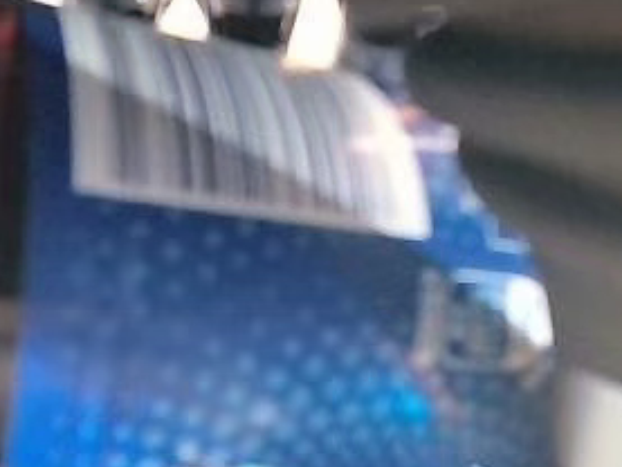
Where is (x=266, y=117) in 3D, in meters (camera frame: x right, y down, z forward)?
(-0.005, -0.012, 0.079)

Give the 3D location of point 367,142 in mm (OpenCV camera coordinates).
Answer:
(6, -10, 84)

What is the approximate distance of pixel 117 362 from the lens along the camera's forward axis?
64 mm

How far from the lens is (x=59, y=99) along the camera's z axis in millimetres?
68

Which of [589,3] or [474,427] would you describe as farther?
[474,427]

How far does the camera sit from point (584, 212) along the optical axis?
0.07 m

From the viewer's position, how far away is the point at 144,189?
0.225ft

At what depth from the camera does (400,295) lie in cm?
8.2

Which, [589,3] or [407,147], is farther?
[407,147]

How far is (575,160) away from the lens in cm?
6.8

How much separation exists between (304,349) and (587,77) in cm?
3.4

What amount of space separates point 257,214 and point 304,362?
1.6 centimetres

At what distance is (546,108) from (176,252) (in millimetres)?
35

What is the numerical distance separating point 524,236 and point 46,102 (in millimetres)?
47

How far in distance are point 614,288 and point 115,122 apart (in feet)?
0.16

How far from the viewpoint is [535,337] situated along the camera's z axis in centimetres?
9.1

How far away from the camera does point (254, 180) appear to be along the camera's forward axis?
75 mm

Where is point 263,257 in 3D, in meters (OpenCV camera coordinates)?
(-0.005, 0.002, 0.074)

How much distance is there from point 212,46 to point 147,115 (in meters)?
0.01

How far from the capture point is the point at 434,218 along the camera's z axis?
0.09m
